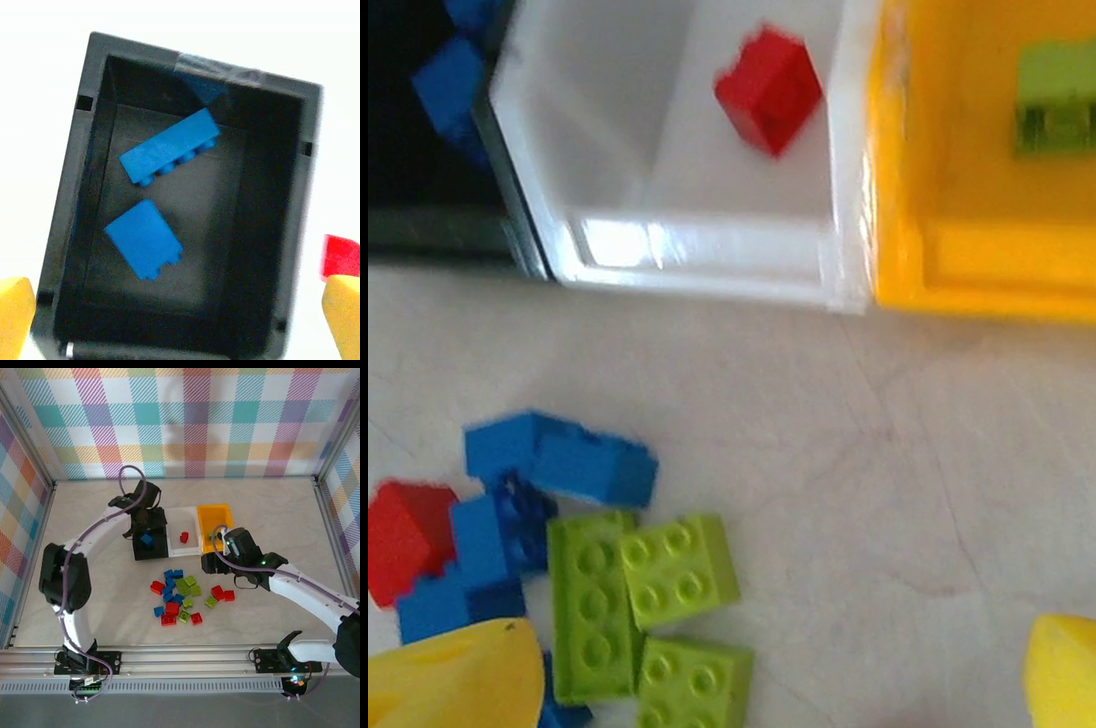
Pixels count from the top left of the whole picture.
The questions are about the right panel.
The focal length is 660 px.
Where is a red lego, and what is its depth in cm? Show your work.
Position in the image: (768, 84)
Edges: (738, 131), (804, 44)
Size in pixels = √((804 − 738)² + (131 − 44)²) = 109 px
Real size ≈ 3.8 cm
Distance from the camera = focal length × real size ÷ size in pixels = 660 × 3.8 ÷ 109 = 23.0 cm
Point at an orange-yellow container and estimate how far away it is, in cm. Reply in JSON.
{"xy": [1081, 268], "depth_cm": 18.2}
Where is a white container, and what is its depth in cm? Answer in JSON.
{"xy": [678, 234], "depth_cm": 22.2}
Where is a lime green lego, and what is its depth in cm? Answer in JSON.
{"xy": [1075, 92], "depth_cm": 19.2}
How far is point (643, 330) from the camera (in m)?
0.27
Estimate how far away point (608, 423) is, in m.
0.26
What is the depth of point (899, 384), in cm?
22.7
